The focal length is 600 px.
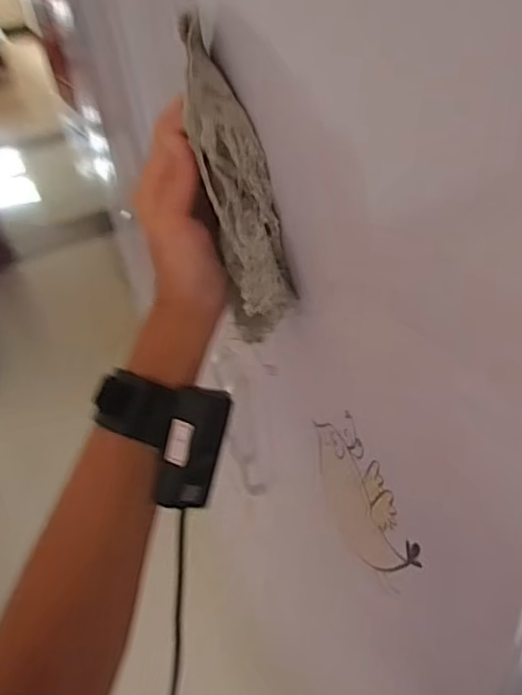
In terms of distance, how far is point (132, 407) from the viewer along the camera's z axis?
1.246 ft

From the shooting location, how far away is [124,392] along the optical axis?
0.38 metres

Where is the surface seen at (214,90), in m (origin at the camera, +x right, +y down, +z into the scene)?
(-0.027, -0.155, 0.336)

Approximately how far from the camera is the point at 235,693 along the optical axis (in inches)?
55.57

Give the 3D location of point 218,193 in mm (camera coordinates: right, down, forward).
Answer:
(-25, -97, 354)

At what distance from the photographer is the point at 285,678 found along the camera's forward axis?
4.604 feet

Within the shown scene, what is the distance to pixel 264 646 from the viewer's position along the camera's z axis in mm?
1421

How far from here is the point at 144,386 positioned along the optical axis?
0.38m

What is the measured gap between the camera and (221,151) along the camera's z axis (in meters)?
0.34

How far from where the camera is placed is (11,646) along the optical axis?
35.1 centimetres

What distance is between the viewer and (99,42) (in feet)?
6.29

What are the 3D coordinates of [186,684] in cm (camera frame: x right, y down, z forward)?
(-15.0, 69.6, 139.7)
